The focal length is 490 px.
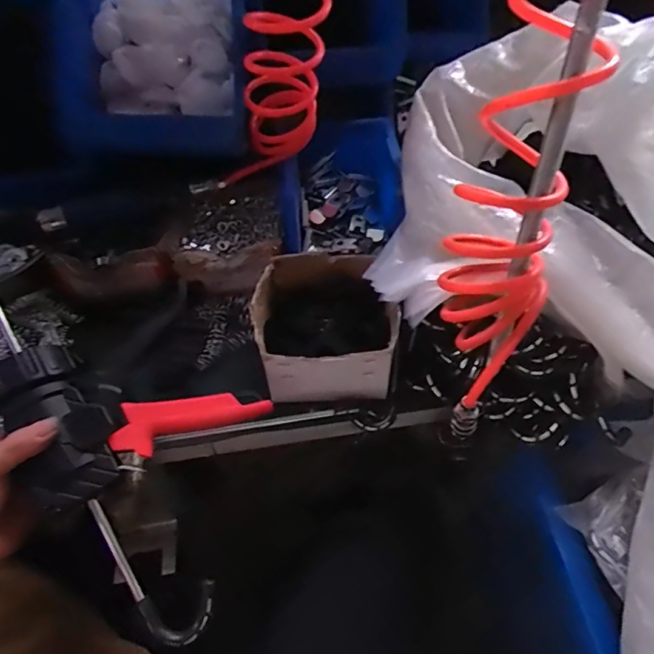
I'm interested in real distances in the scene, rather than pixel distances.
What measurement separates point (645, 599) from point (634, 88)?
411 mm

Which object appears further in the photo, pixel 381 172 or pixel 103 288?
pixel 381 172

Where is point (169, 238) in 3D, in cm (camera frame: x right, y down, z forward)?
(-19.1, -10.8, 58.8)

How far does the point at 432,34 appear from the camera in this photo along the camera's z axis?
1.05 m

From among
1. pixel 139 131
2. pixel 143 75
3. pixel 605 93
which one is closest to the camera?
pixel 605 93

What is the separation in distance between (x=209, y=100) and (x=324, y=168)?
0.18m

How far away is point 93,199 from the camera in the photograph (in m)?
0.58

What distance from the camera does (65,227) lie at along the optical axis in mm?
580

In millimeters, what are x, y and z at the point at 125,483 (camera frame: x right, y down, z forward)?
(-168, 131, 407)

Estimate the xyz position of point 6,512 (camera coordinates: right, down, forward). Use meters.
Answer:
(-0.244, 0.141, 0.370)

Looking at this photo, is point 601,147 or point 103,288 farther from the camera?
point 103,288

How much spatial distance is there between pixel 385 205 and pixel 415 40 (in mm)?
593

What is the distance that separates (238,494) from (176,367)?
0.971 ft

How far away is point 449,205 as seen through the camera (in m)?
0.45

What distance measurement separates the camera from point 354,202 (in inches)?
26.35

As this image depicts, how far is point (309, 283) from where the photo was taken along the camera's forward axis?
54.0 centimetres

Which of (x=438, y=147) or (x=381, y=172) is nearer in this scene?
(x=438, y=147)

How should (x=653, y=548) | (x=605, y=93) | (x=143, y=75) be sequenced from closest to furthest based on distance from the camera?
(x=653, y=548)
(x=605, y=93)
(x=143, y=75)

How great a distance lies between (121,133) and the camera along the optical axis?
54.9 cm

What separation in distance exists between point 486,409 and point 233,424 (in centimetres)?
24.3

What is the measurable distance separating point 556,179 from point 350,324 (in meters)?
0.23

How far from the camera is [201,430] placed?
0.46 meters

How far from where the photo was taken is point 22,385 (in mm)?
371
